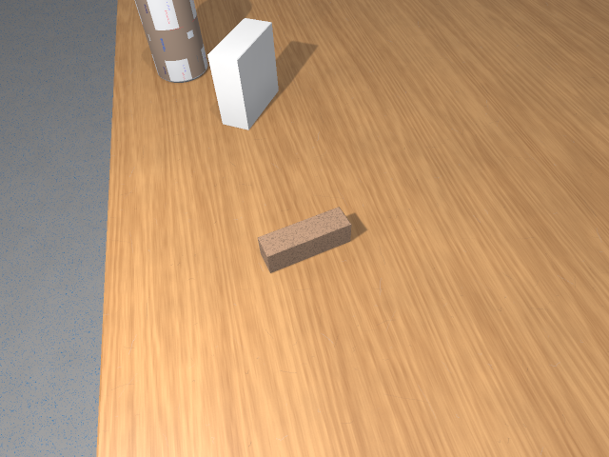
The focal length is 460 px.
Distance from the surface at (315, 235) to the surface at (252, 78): 211 millimeters
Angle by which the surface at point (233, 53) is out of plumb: 89°
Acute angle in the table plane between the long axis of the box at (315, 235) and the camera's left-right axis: 25°
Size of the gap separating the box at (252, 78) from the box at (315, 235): 170 millimeters
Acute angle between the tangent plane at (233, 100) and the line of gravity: 0°
